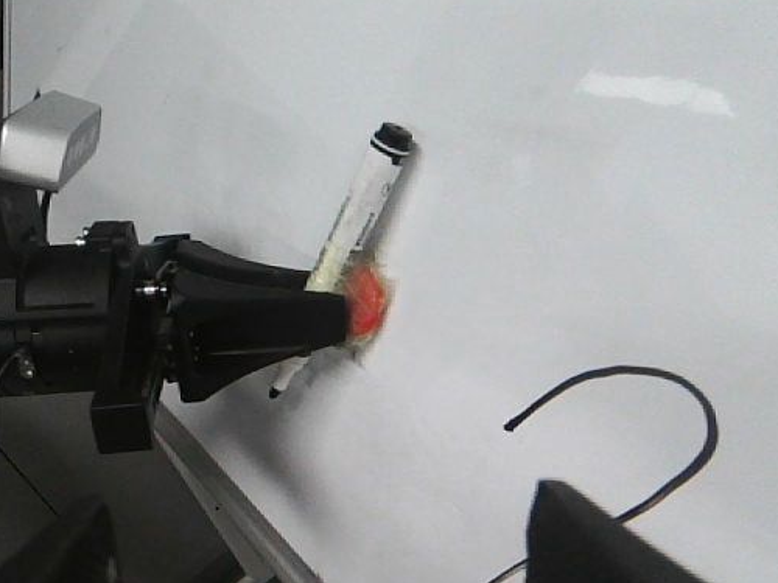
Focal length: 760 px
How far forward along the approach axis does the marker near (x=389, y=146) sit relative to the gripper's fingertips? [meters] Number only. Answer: 0.188
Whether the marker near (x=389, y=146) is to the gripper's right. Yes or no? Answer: Yes.
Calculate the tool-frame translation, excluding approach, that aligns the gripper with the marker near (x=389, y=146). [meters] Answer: right: 0.027, up: 0.038
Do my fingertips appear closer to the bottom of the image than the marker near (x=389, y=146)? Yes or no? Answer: Yes.
